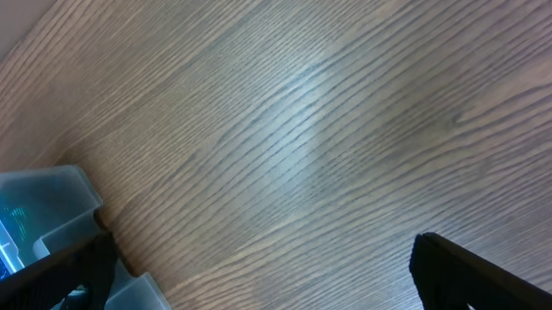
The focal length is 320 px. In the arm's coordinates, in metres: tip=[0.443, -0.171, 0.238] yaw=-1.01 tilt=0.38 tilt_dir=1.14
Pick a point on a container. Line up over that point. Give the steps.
Container: pixel (33, 206)
Going straight down, the gripper lands at: (315, 140)
Error right in the image ≈ -0.286 m
Error up in the image ≈ -0.071 m
Image right, in the arm's axes = (cos(yaw), sin(yaw)) = (cos(-1.01), sin(-1.01)) = (0.532, -0.847)
Image up, in the arm's axes = (-sin(yaw), cos(yaw)) = (0.847, 0.532)
Move = error right × image right + error up × image up = -0.286 × (0.532, -0.847) + (-0.071) × (0.847, 0.532) = (-0.212, 0.204) m
Goal = tip + move = (0.443, -0.171) + (-0.212, 0.204) = (0.231, 0.033) m
Length of the move = √((-0.212)² + 0.204²) = 0.294 m
Lined up already (within 0.02 m)? 0.294 ≥ 0.02, so no
